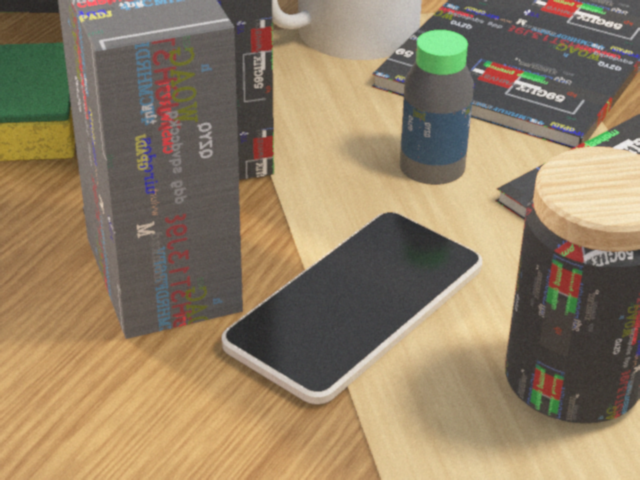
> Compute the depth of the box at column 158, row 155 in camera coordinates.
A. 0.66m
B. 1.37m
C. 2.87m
A
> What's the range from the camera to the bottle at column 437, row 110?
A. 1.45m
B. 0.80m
B
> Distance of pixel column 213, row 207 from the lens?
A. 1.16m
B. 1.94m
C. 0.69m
C
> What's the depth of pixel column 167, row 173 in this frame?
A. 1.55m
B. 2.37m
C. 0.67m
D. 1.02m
C
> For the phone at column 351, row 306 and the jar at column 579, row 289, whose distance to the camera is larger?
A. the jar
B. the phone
B
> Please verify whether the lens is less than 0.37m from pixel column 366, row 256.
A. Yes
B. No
B
